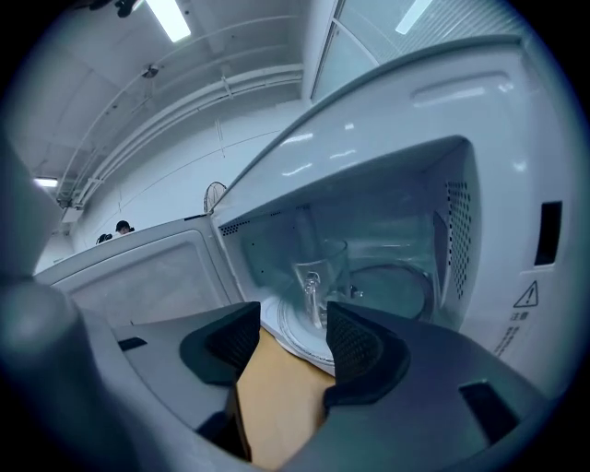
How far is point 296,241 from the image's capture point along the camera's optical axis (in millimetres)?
387

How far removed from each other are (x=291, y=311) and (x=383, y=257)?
0.785 ft

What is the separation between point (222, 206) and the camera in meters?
0.180

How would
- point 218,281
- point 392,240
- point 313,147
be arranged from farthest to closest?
point 392,240, point 218,281, point 313,147

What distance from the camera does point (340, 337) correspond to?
0.074 m

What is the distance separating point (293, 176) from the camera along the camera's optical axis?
7.4 centimetres

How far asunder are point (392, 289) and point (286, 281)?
0.224 m

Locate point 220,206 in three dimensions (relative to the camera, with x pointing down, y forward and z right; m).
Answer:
(-0.039, 0.186, -0.104)

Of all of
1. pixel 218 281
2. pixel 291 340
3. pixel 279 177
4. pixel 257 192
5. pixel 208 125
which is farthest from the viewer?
pixel 208 125

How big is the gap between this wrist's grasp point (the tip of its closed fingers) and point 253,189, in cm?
9.3

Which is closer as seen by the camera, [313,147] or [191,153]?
[313,147]

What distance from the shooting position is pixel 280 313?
21.4cm

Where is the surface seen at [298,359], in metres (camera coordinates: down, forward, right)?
(0.194, 0.170, 0.008)

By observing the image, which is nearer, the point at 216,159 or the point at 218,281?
the point at 218,281

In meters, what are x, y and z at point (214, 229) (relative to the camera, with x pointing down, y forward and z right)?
(-0.008, 0.227, -0.139)

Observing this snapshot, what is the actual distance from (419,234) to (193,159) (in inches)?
97.12

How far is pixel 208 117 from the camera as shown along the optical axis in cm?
154.6

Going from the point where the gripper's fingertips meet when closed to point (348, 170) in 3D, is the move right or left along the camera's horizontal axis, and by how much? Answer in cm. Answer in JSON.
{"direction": "right", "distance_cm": 3.2}

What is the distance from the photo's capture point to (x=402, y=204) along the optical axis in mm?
249

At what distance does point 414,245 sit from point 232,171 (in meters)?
1.995

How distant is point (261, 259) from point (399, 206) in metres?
0.327

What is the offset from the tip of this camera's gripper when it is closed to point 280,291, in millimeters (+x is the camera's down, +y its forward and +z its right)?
(76, 188, -20)

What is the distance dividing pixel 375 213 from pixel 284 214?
8.78 inches

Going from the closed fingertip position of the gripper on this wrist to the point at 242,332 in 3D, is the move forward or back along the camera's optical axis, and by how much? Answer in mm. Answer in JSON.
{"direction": "back", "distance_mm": 35}

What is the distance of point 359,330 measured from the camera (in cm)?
5.7

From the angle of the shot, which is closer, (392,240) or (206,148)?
(392,240)

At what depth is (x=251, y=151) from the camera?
167.3cm
